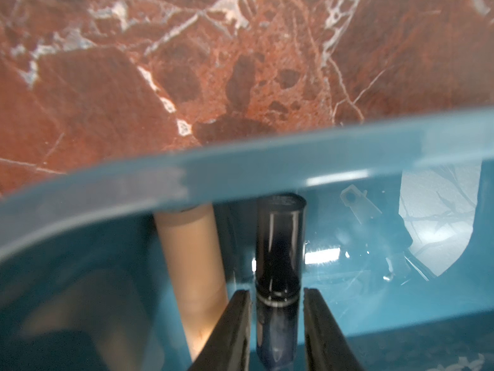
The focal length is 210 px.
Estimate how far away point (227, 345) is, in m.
0.07
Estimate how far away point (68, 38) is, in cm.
7.5
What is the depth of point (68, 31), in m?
0.07
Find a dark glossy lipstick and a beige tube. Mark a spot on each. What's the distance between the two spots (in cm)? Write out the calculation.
Dark glossy lipstick: pixel (278, 248), depth ≈ 8.0 cm
Beige tube: pixel (191, 254), depth ≈ 7.9 cm
Offset across the image ≈ 3.3 cm
Depth offset = 8.0 - 7.9 = 0.1 cm
Total distance = √(offset across the image² + depth offset²) = √(3.3² + 0.1²) = 3.3 cm
